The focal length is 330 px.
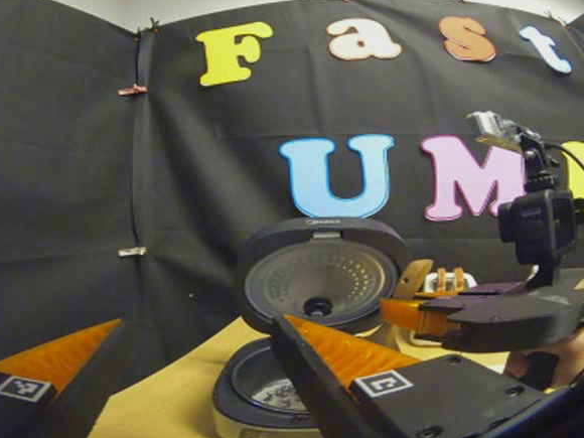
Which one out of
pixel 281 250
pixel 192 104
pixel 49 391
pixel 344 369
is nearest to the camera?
pixel 49 391

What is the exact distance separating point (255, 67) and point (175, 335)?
1.16 m

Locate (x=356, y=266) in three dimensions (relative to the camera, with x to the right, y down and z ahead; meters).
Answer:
(0.090, 0.072, 0.429)

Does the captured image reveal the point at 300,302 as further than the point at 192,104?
No

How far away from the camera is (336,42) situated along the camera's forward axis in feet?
3.06

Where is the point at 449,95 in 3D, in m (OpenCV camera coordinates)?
(0.535, -0.413, 0.875)

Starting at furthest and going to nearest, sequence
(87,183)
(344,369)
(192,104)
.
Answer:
(192,104) > (87,183) > (344,369)

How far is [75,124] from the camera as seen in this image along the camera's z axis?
80.1 centimetres

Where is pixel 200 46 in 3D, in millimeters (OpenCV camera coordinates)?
(-301, -731, 1006)

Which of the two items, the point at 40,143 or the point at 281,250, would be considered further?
the point at 40,143

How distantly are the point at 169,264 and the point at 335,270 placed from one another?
82.1cm

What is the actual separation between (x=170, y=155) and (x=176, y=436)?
981 millimetres

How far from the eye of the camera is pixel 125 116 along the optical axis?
1003mm

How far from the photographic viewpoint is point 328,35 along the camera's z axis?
935 millimetres

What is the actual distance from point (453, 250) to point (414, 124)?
43.9 centimetres

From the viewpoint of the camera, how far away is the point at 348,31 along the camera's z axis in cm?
92.0

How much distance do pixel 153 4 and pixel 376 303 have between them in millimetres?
1707

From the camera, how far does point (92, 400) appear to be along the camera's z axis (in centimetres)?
8.0

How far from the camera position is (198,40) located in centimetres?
100.4

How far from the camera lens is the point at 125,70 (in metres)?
0.99

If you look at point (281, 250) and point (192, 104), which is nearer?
point (281, 250)

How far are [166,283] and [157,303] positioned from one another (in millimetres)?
107

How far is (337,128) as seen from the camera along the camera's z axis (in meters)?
0.95
